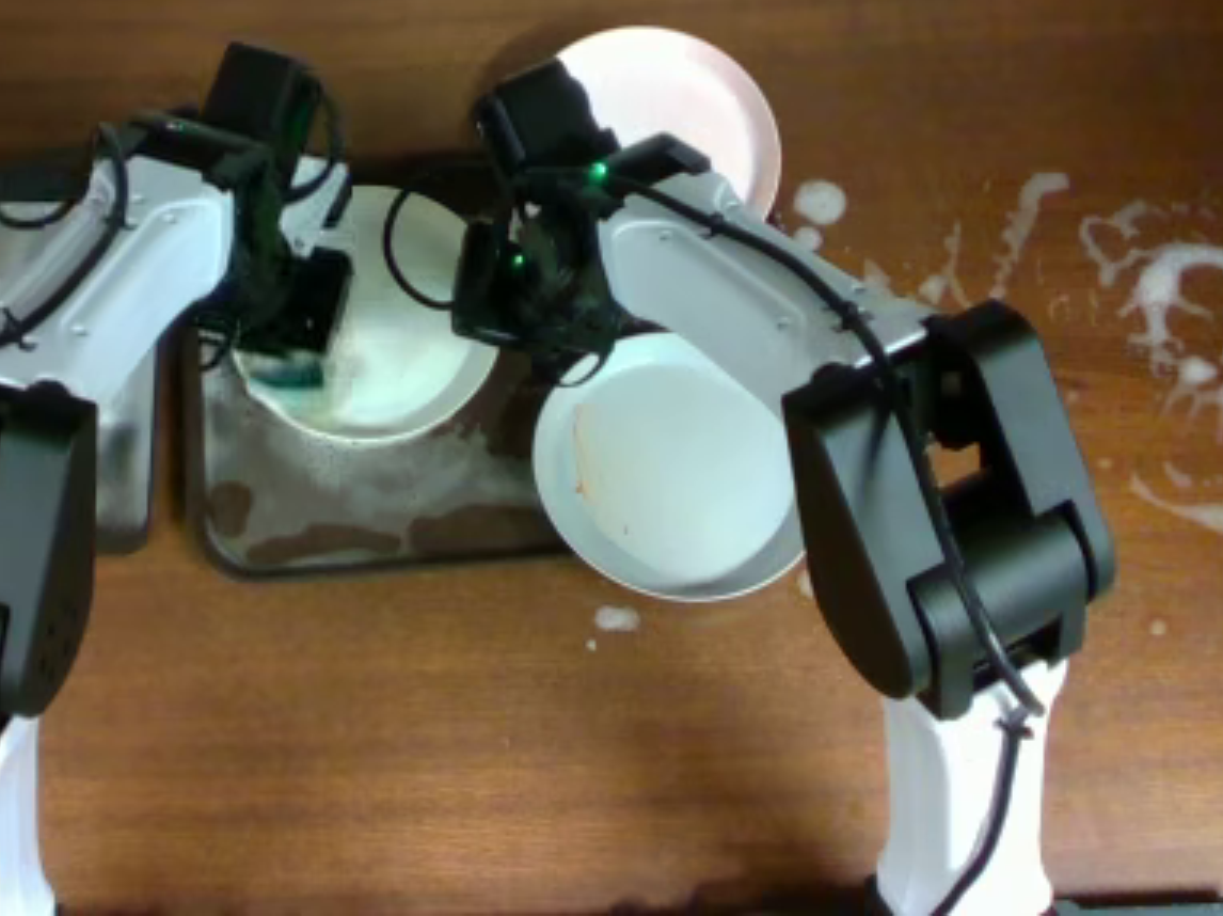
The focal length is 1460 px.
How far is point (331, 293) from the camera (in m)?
0.854
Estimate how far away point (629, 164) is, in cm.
70.6
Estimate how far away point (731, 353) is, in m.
0.619
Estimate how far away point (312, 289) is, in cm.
85.6
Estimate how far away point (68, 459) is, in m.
0.502
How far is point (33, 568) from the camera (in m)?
0.510
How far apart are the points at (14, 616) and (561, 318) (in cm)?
40.7
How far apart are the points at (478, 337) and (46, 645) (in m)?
0.403
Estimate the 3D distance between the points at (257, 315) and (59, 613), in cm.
31.8
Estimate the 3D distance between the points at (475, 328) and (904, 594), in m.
0.385
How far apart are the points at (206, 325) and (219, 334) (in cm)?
1.0
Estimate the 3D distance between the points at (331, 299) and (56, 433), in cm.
36.1
